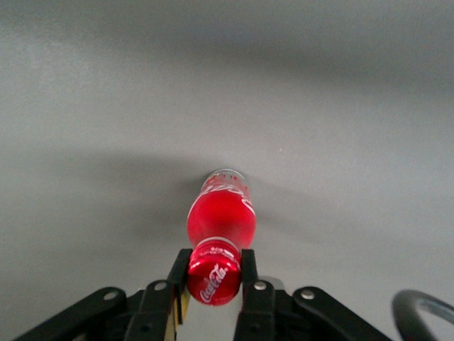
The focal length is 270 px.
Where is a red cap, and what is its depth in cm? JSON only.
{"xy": [215, 270], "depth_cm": 12.3}
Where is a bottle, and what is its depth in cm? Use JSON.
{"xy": [221, 217], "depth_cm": 17.5}
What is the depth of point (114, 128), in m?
0.291
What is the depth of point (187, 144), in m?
0.293
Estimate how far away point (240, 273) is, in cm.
12.5
